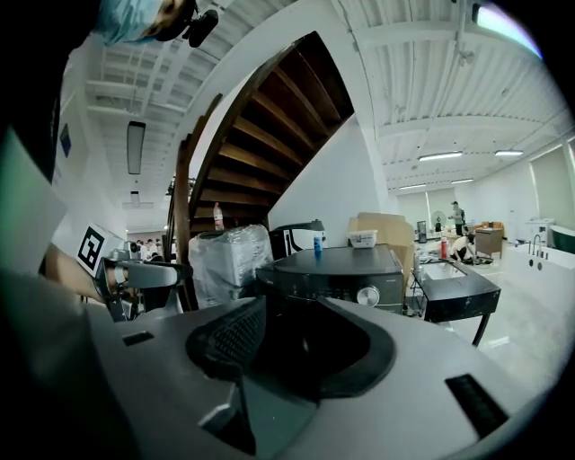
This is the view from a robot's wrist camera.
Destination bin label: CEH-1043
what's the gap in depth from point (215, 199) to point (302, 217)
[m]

0.58

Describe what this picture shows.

A wide fisheye view from behind a dark gripper shows a large white room with a wooden staircase, a dark appliance with bottles and a container on top, a plastic-wrapped object and a black-topped table with a sink.

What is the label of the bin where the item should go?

The item should go in the bin labelled CEH-1043.

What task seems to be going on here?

A gripper seems to be facing a dark appliance with a round dial, but the exact task isn't clear.

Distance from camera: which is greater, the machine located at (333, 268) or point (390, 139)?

point (390, 139)

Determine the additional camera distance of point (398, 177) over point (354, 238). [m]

2.98

